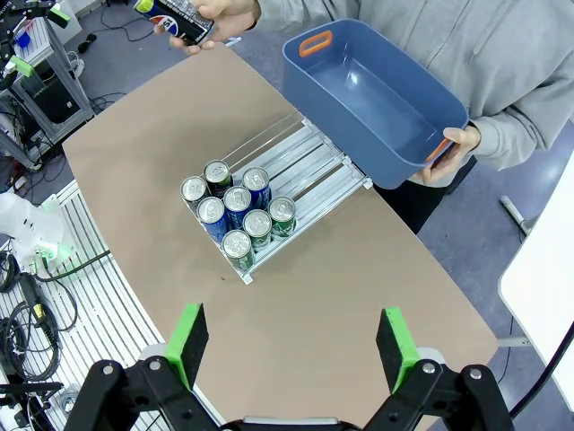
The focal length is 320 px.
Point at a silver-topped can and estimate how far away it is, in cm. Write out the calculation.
Position in the image: (257, 220)
Opposite edges: (248, 234), (270, 223)
Size in the image = √((270 - 248)² + (234 - 223)²) = 25 px
Real size ≈ 4.5 cm
Depth = focal length × real size / size in the image = 320 × 4.5 / 25 = 57.6 cm
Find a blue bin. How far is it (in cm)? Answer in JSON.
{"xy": [383, 109], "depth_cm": 54.8}
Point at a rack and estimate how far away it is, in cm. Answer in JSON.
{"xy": [309, 171], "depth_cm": 76.4}
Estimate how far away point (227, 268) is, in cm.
69.1
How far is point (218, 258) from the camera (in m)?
0.70
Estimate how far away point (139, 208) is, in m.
0.73
